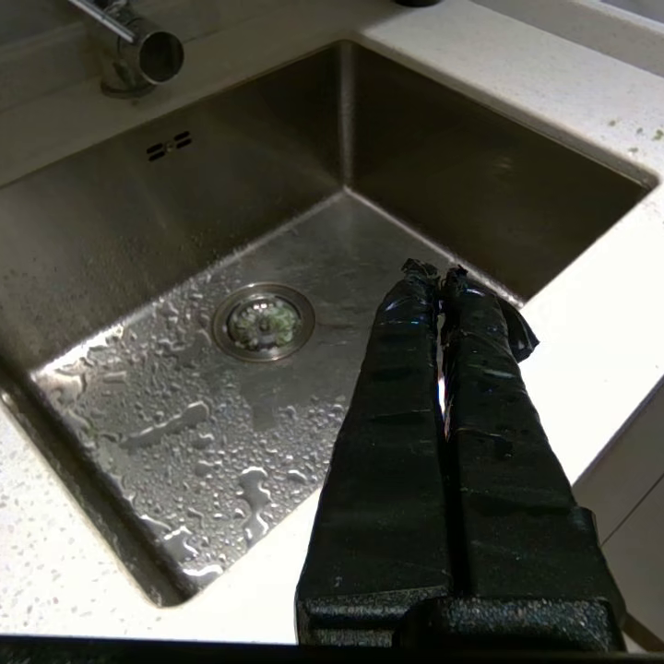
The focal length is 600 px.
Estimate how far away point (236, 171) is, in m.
0.669
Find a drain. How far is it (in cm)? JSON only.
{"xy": [266, 321], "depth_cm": 67.8}
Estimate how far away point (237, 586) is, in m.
0.294
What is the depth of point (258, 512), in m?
0.540
